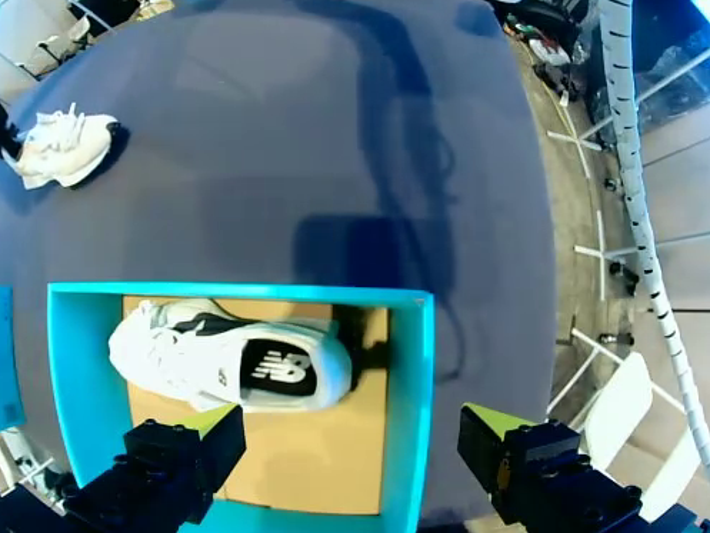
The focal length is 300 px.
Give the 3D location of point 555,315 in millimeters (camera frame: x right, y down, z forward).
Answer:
(278, 61, 350)

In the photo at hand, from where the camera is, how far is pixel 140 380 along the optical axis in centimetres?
24.5

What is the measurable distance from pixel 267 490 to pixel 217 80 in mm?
596

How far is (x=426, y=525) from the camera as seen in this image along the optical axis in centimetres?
30.3

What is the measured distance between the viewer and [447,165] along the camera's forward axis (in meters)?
0.37

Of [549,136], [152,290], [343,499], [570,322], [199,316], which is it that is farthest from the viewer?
[549,136]

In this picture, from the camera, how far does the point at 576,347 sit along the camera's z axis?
113.5 centimetres

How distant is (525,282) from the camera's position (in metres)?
0.35

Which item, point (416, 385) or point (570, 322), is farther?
point (570, 322)

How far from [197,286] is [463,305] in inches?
11.30

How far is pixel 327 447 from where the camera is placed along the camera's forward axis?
312 millimetres

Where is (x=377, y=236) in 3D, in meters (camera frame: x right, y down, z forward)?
(0.027, -0.035, 0.351)

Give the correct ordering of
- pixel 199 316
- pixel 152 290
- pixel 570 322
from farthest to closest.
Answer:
1. pixel 570 322
2. pixel 199 316
3. pixel 152 290

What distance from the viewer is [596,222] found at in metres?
1.22

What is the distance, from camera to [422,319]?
0.671 feet

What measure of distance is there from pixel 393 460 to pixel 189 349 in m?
0.23

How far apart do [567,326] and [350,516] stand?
1321 mm

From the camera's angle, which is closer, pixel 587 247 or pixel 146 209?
pixel 146 209

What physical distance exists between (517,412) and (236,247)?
1.387ft

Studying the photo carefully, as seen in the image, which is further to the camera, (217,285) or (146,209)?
(146,209)

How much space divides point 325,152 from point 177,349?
28.1 centimetres

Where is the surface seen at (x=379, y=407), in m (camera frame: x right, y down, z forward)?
(0.028, 0.163, 0.322)

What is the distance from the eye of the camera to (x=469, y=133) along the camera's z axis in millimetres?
376
